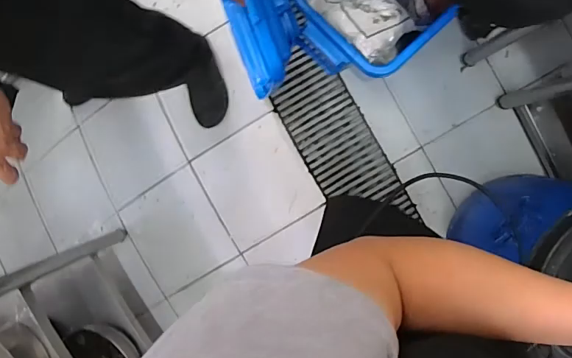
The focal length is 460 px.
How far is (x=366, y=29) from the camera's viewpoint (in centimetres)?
84.5

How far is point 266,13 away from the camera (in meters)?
0.69

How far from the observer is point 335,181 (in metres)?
1.31

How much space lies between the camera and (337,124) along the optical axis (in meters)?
1.30

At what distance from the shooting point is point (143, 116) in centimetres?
135.4

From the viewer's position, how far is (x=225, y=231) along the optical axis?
1.33 m

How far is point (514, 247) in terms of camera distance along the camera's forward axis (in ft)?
2.38

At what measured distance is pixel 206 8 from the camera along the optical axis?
131.0 centimetres

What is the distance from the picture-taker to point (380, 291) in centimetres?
27.9
